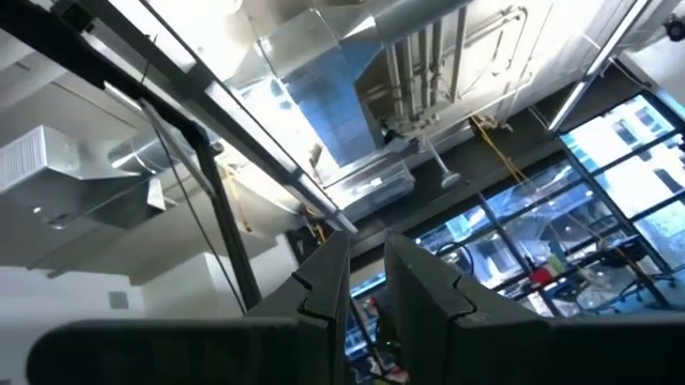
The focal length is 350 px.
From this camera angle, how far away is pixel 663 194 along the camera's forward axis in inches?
163.39

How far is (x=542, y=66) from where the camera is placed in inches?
155.28

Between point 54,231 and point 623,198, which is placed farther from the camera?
point 623,198

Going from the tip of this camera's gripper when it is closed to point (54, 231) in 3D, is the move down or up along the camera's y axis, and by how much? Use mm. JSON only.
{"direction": "down", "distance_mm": 293}

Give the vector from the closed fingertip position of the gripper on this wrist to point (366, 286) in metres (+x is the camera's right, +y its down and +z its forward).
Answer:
(0.344, 1.271, 4.546)

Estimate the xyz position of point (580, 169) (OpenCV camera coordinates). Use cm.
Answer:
(311.4, -26.2, 445.8)

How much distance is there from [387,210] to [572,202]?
2.33 metres

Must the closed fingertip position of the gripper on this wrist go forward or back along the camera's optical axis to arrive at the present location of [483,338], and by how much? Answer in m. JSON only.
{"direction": "back", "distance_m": 0.059}

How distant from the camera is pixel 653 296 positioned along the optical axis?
3797 mm

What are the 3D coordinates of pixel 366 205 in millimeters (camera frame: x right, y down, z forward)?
(356, 216, 4683)

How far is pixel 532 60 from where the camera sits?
12.364 ft

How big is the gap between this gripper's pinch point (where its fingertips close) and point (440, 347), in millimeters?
47

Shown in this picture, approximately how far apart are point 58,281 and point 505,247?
4.81 m

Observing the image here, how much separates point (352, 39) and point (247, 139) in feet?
3.02

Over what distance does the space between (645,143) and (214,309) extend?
18.430 feet

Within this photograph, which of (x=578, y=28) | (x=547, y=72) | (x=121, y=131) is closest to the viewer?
(x=121, y=131)

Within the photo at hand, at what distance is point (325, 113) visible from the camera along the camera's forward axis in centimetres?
261.5

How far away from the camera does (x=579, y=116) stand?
4.61m

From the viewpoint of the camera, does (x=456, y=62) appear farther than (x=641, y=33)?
No

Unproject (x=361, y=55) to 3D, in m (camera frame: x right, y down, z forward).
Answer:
(0.138, -0.879, 2.265)

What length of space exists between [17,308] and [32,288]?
0.19m

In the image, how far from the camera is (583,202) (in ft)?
14.23

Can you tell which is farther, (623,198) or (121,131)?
(623,198)

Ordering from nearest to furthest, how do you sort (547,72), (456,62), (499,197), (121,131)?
(121,131) < (456,62) < (547,72) < (499,197)

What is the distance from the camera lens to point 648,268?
3.95 metres

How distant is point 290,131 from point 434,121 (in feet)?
6.33

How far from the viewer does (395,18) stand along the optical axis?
215.2 cm
